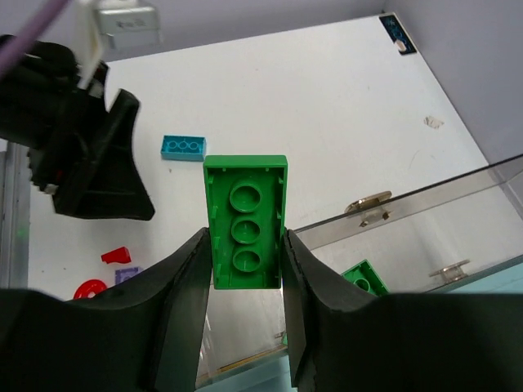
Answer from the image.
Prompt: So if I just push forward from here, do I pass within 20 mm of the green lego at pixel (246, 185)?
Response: Nope

